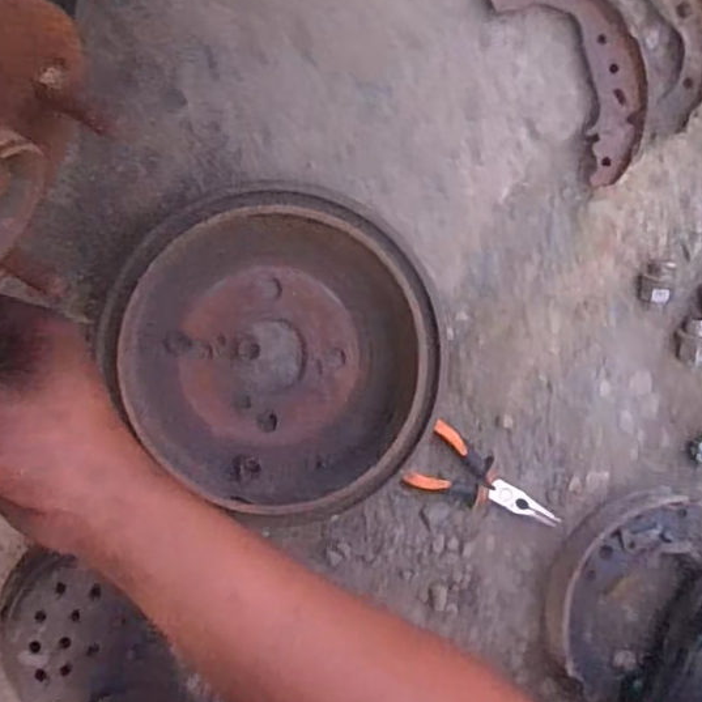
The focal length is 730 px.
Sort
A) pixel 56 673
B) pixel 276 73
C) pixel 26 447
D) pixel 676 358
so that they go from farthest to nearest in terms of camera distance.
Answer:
pixel 676 358 > pixel 276 73 > pixel 56 673 > pixel 26 447

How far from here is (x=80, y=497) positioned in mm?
270

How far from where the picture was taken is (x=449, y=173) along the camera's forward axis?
570 millimetres

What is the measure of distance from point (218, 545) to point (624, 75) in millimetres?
474

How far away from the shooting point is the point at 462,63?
1.869 feet

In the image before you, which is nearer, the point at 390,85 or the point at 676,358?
the point at 390,85

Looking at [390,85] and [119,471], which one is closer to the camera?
[119,471]

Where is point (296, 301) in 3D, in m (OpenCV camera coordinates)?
(-0.045, -0.037, 0.548)

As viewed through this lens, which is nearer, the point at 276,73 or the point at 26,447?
the point at 26,447

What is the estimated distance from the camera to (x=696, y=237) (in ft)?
2.042

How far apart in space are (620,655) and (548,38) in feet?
1.614

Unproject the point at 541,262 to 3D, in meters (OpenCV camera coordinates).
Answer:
(0.145, -0.069, 0.594)

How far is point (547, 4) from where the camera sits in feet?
1.859

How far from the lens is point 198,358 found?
0.528 meters

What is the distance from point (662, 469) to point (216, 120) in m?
0.449

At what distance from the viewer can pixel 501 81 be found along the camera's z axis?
0.576 m

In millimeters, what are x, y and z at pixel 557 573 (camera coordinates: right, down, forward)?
(161, 179, 611)

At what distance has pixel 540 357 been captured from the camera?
0.601 meters

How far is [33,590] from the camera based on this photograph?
19.01 inches

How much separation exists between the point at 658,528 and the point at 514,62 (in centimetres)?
37.8

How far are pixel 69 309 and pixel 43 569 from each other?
18.5cm

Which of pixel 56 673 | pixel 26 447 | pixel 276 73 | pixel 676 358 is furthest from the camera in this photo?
pixel 676 358

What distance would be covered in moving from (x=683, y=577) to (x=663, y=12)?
0.434m
